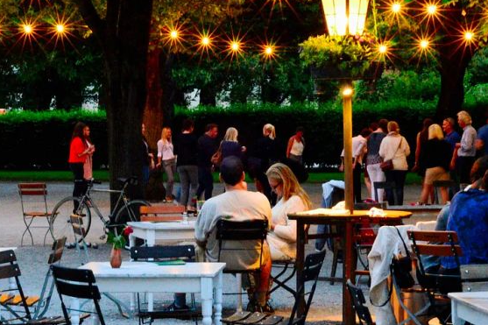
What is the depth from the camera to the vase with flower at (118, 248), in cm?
860.9
